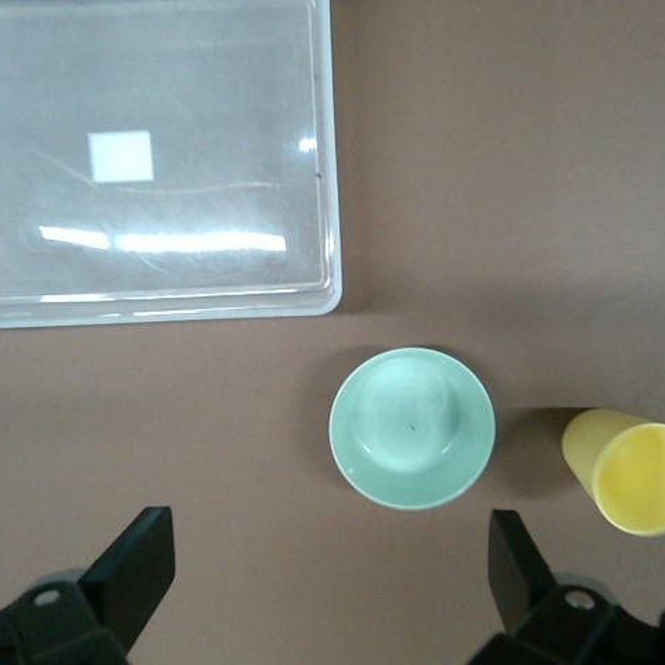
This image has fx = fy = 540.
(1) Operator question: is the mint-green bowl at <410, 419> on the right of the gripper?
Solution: Yes.
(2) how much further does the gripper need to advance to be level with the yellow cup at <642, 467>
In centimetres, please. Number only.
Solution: 23.6
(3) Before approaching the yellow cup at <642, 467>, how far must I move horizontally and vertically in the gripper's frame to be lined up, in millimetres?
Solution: right: 220, down: 56
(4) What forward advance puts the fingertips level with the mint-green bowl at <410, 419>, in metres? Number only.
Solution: 0.266
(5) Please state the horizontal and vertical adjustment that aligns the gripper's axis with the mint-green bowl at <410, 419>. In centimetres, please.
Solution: right: 4.7, down: 2.6
